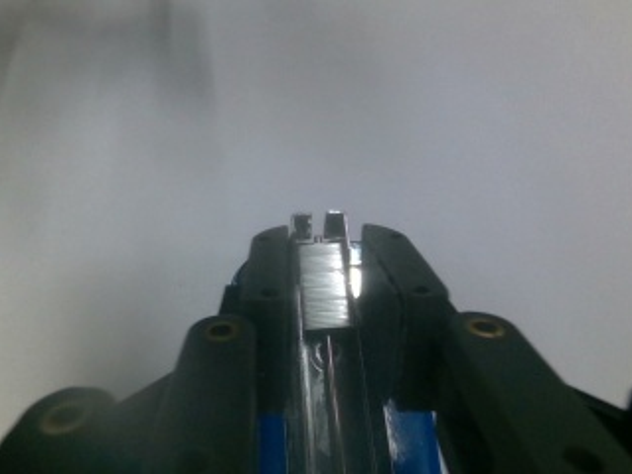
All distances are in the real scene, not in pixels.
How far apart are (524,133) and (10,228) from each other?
0.700ft

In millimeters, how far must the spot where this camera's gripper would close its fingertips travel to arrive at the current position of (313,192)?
62

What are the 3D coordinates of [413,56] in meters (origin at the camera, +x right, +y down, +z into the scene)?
(0.048, -0.089, 0.213)

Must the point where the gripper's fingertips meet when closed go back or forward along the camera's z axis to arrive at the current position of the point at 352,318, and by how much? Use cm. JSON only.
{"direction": "back", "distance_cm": 2.4}

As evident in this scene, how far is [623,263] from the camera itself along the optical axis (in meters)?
0.155

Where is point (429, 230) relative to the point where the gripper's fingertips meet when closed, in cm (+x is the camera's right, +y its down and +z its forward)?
(4.0, -0.9, 4.9)

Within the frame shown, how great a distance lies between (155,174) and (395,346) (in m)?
0.135

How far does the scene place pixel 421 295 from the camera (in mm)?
73

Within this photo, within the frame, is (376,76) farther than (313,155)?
Yes

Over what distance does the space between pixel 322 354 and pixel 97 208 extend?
12.3 centimetres

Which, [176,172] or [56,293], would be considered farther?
[176,172]

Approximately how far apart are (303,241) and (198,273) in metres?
0.066

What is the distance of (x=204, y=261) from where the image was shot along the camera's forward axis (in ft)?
0.504

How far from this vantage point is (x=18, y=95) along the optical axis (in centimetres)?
19.9

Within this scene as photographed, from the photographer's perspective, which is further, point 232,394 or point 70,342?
point 70,342

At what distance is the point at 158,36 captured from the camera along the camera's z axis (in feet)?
0.729

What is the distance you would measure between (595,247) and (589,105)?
0.075 meters

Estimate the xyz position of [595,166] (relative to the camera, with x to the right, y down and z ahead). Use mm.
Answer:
(111, -28, 178)

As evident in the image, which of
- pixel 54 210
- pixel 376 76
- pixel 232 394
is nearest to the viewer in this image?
pixel 232 394

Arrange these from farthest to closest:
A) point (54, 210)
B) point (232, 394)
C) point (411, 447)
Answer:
point (54, 210)
point (411, 447)
point (232, 394)

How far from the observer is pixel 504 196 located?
17.0cm

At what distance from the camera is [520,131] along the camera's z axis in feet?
0.616

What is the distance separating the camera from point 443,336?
72mm

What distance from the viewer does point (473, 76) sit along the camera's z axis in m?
0.206

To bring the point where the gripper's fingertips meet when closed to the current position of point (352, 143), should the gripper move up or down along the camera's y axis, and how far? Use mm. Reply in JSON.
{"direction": "up", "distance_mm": 46}

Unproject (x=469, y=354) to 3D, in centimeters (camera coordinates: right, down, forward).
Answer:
(2.2, 1.7, 6.3)

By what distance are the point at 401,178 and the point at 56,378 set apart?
142mm
